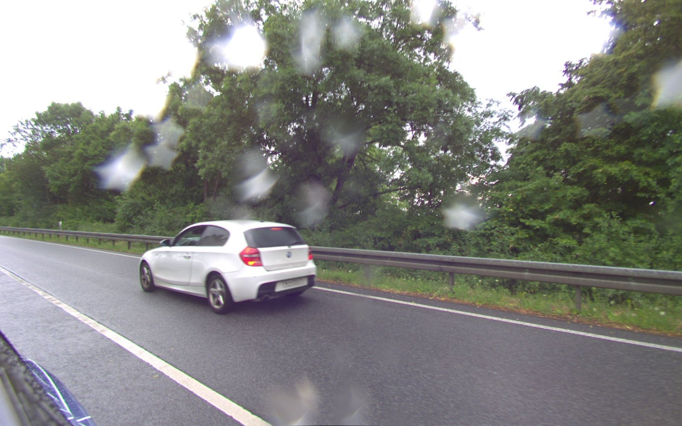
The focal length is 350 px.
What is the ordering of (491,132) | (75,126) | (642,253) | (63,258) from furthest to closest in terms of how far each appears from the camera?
1. (75,126)
2. (63,258)
3. (491,132)
4. (642,253)

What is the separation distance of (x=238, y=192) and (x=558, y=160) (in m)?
13.7

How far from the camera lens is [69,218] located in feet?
105

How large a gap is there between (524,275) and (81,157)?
3167 cm

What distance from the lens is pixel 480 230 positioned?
955 cm

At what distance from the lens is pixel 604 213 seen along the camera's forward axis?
7.72m

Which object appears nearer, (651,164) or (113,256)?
(651,164)

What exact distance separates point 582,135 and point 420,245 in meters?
5.17

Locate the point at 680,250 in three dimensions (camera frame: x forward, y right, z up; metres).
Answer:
(6.25, 6.07, -0.67)

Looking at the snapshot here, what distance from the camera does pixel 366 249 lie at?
16.4 ft

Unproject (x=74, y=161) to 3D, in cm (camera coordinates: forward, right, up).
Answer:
(3053, -2250, 422)

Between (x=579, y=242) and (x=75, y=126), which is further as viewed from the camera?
(x=75, y=126)

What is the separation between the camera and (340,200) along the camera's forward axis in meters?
13.5

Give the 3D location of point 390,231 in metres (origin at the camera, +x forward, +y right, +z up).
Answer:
(10.78, 1.65, -0.58)

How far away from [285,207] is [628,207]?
10214 mm

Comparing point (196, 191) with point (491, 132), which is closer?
point (491, 132)

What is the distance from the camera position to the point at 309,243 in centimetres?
443

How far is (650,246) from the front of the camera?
256 inches

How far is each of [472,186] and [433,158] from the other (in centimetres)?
260

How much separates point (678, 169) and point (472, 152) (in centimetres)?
586

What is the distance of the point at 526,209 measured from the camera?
8.66m

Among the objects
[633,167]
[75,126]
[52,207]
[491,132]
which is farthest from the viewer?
[52,207]

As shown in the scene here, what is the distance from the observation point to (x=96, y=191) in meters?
30.9
